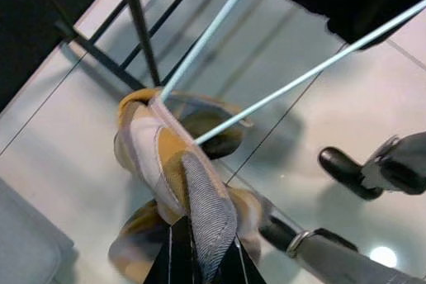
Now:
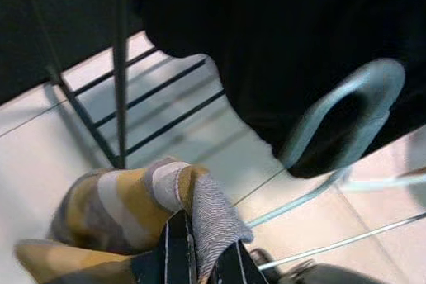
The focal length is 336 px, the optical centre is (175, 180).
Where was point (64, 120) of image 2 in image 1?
[91, 75]
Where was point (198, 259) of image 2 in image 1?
on the gripper
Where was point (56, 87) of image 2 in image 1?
[72, 43]
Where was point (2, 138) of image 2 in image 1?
[39, 112]
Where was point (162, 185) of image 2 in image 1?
moved
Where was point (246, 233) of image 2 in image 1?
on the gripper
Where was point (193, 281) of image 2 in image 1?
on the gripper
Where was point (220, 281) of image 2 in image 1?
on the gripper
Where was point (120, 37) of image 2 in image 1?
out of view
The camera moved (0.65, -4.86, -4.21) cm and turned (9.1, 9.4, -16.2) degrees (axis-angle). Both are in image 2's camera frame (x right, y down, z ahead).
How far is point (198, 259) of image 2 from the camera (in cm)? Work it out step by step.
Same point in image 1: it moves with the camera, so can't triangulate
Depth by eye ≈ 8.1 cm
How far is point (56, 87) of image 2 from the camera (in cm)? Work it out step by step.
Same point in image 1: (72, 43)
Lens distortion: small
Without the rotation = (72, 43) rotated by (-9.1, -9.4, 16.2) degrees = (53, 65)
Parallax in y = 65 - 87 = -22 px
Pixels from centre = 65 - 180 = -115 px
Depth = (focal length × move down - pixels from centre × move ahead) / parallax = (336 × (-4.86) - (-115) × (-4.21)) / (-22) = (-1632.96 - 484.15) / (-22) = -2117.11 / (-22) = 96.2 cm
